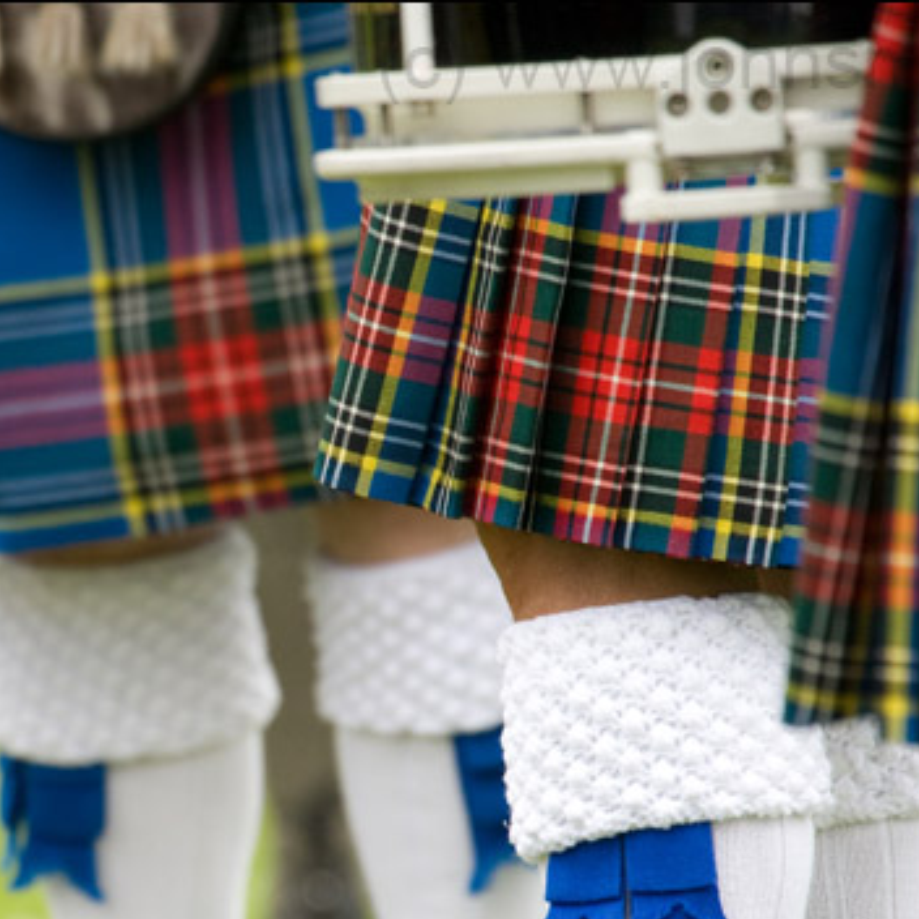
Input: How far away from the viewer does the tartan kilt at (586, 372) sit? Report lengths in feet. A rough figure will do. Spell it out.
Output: Five feet
